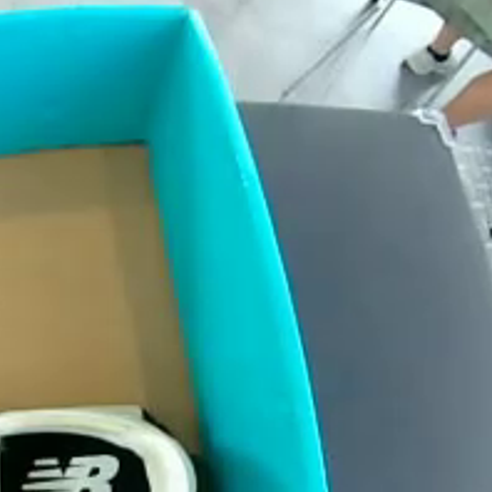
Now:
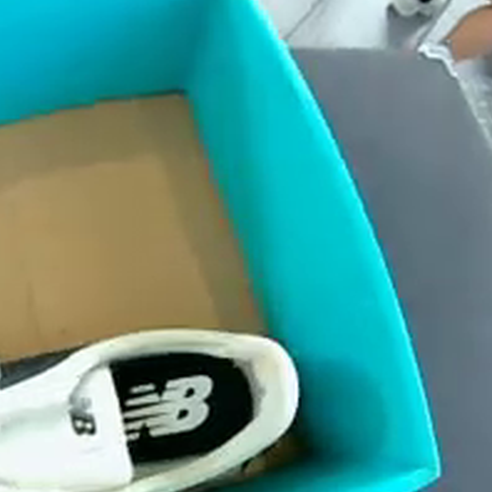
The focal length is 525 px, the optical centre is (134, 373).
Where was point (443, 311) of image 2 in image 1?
[398, 398]
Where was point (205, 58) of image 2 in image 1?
[163, 111]
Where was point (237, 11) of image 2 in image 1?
[194, 67]
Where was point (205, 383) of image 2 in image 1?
[111, 464]
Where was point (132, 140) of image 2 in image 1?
[82, 191]
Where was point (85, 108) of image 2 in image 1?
[39, 152]
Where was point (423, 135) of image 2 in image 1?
[403, 206]
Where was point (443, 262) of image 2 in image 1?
[406, 345]
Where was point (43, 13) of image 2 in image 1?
out of view
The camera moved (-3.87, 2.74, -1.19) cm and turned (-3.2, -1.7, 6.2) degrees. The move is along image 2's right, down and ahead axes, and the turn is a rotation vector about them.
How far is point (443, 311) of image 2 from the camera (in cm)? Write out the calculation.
In image 1: (398, 398)
Lens distortion: too large to triangulate
Estimated depth ≈ 37.8 cm
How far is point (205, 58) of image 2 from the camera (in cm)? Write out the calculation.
In image 1: (163, 111)
Lens distortion: too large to triangulate
Estimated depth ≈ 29.9 cm
